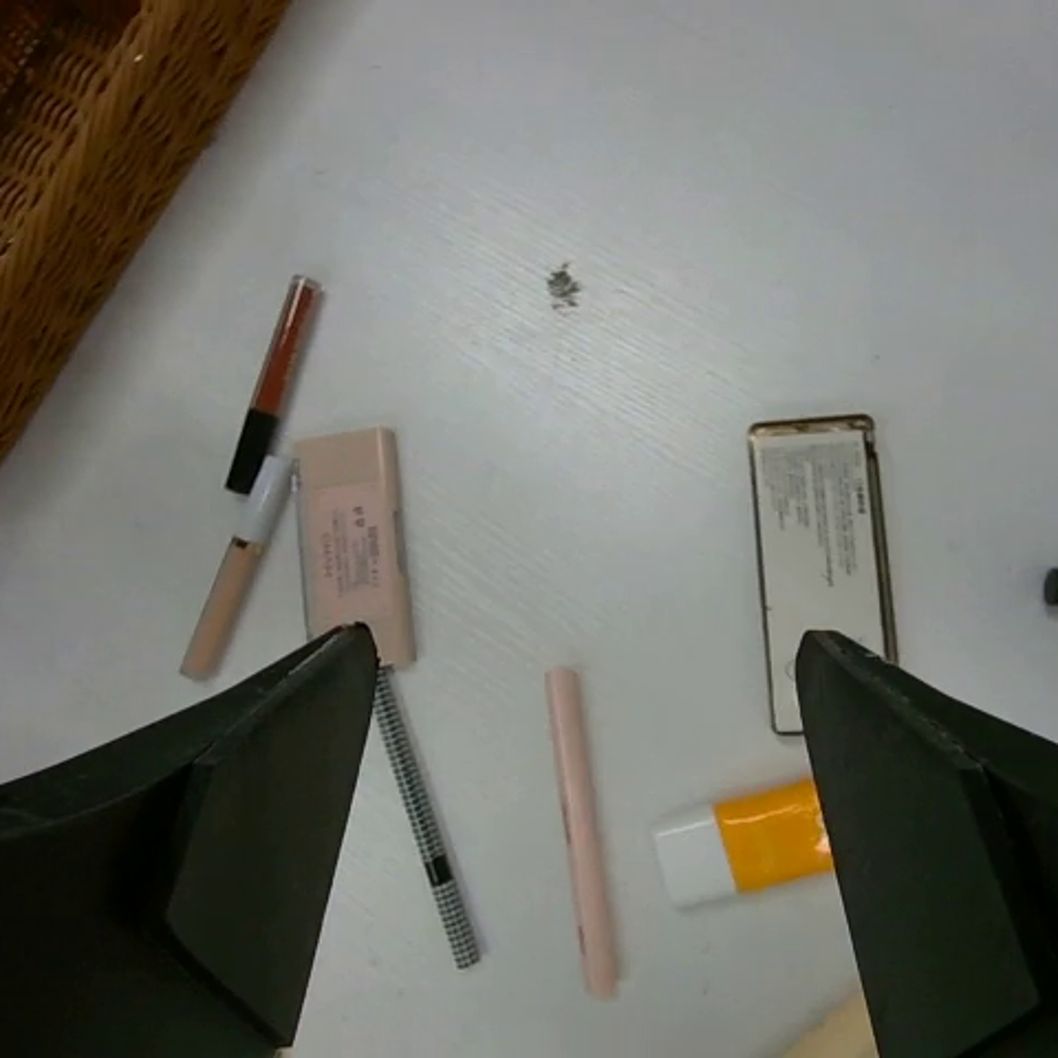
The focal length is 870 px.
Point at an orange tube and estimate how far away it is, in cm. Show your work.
Location: (754, 843)
Endpoints: (730, 799), (753, 893)
Size in the image = √((753 − 730)² + (893 − 799)²) = 97 px
Actual size ≈ 3.6 cm
Distance = focal length × actual size / size in the image = 870 × 3.6 / 97 = 32.3 cm
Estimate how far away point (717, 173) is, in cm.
38.6
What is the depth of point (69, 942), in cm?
6.5
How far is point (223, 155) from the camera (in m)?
0.42
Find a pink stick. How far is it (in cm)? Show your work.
Location: (583, 827)
Endpoints: (562, 668), (605, 998)
Size in the image = √((605 − 562)² + (998 − 668)²) = 333 px
Actual size ≈ 13.3 cm
Distance = focal length × actual size / size in the image = 870 × 13.3 / 333 = 34.7 cm
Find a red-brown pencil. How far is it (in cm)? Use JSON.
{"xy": [270, 375], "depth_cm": 39.0}
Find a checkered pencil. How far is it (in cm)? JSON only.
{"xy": [428, 827], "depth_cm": 36.1}
